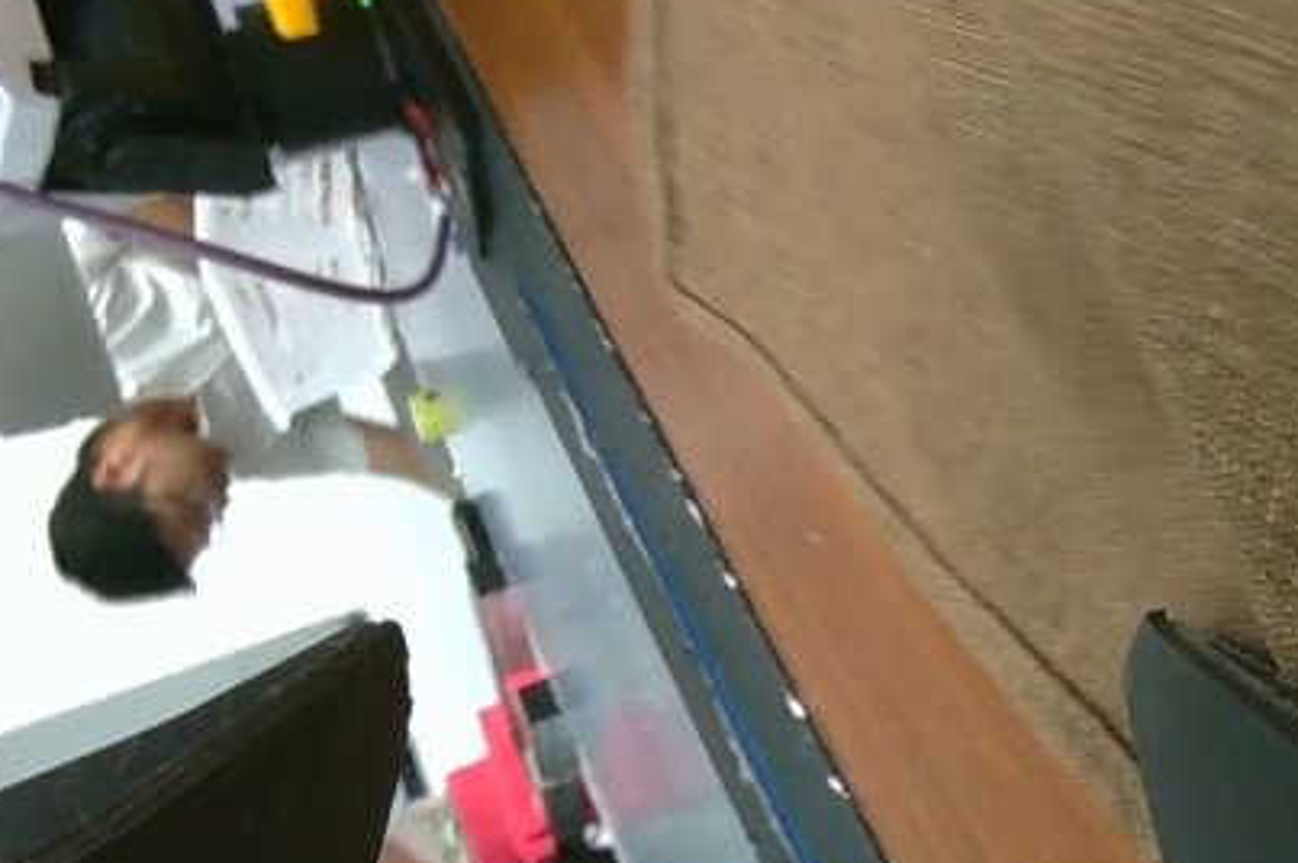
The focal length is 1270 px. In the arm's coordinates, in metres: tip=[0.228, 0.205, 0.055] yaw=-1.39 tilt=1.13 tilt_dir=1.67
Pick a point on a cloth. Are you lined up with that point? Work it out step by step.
Cloth: at (1212, 127)
Where the gripper would land, going straight down: (1088, 521)
Gap right in the picture ~ 0.004 m
Gap up in the picture ~ 0.059 m
Picture right, in the arm's axes = (cos(yaw), sin(yaw)) = (cos(-1.39), sin(-1.39)) = (0.180, -0.984)
Picture up, in the arm's axes = (-sin(yaw), cos(yaw)) = (0.984, 0.180)
Move = gap right * picture right + gap up * picture up = 0.004 * (0.180, -0.984) + 0.059 * (0.984, 0.180) = (0.059, 0.007) m
New position = tip + move = (0.228, 0.205) + (0.059, 0.007) = (0.287, 0.212) m
Distance to move = sqrt(0.059**2 + 0.007**2) = 0.059 m
Lined up (within 0.02 m)? 0.059 >= 0.02, so no
